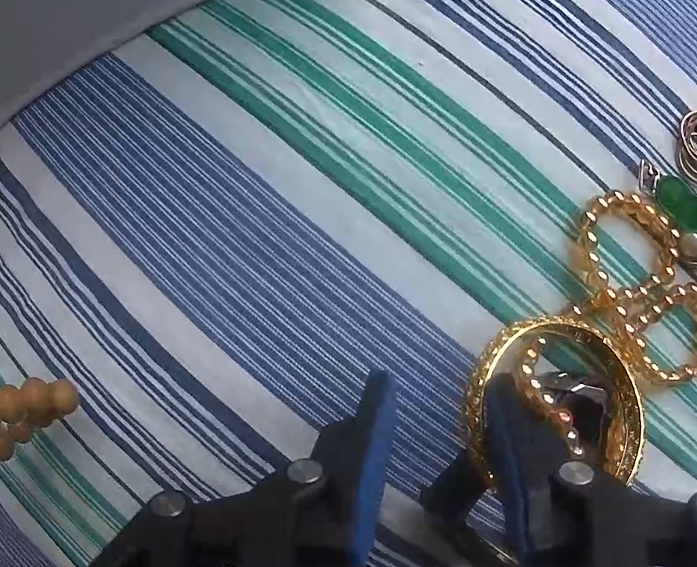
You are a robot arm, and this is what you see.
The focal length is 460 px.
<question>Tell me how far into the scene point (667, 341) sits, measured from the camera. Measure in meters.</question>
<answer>Roughly 0.146 m.</answer>
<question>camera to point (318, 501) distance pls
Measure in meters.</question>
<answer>Depth: 0.076 m.</answer>
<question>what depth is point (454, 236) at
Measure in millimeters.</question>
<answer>Maybe 153 mm.</answer>
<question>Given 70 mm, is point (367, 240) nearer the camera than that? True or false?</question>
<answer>False.</answer>
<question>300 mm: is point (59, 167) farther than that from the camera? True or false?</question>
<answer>False.</answer>
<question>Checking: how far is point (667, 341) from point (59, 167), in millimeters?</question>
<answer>It comes to 260 mm.</answer>
